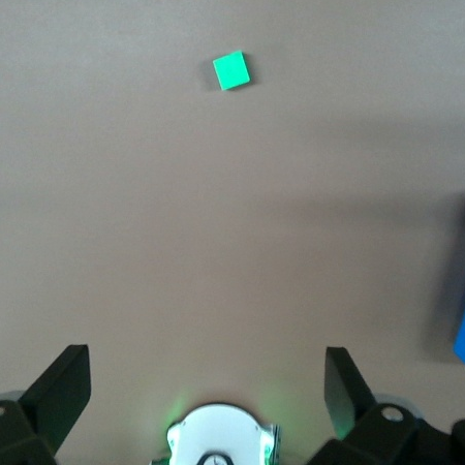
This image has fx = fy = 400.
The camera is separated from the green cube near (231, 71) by 47.4cm.
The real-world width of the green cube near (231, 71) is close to 3.4cm.
